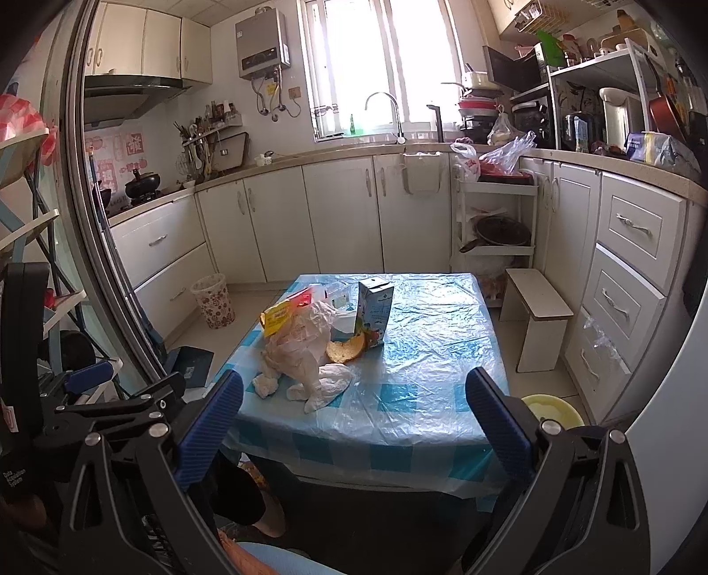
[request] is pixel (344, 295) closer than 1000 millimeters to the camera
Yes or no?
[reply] Yes
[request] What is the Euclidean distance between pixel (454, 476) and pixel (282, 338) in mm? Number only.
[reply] 335
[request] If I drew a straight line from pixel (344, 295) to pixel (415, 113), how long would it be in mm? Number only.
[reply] 1619
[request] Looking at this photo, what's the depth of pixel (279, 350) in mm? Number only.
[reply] 426
